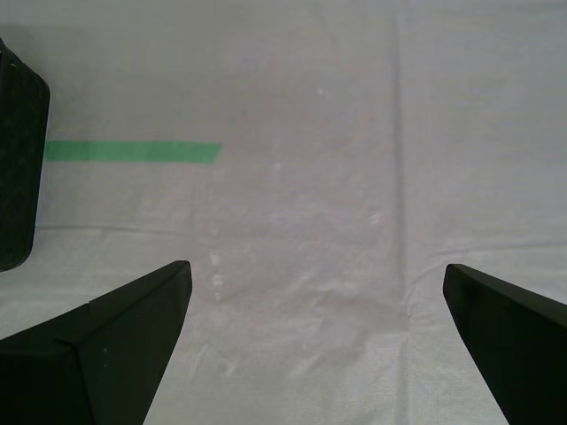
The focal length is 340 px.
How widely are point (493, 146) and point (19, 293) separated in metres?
0.440

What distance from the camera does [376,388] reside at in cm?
28.7

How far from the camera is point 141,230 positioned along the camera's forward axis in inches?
11.72

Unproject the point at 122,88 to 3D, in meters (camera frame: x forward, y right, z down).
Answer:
(0.313, -0.154, -0.116)

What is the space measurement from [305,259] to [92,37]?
28.6cm

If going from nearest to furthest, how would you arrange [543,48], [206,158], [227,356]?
[227,356] < [206,158] < [543,48]

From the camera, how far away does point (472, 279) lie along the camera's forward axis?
92 millimetres

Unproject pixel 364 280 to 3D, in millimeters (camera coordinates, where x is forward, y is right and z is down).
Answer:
(297, 65, 57)

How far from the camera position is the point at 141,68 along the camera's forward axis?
12.42 inches

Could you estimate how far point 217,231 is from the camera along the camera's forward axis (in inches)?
11.78

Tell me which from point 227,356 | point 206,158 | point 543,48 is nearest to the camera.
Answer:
point 227,356

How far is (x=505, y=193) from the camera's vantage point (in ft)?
1.019

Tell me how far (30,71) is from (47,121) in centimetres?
4.3

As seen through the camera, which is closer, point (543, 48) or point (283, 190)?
point (283, 190)

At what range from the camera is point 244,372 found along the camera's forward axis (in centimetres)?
28.5

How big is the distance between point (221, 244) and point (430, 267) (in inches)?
7.22

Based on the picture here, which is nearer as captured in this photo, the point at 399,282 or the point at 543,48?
the point at 399,282

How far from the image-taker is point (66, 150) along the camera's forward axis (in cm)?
30.5

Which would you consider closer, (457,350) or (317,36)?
(457,350)

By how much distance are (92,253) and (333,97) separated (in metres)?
0.256

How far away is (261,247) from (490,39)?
0.297 m

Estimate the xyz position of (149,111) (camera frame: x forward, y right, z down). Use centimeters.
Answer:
(31.1, -12.8, -9.4)

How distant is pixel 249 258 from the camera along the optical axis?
11.69 inches
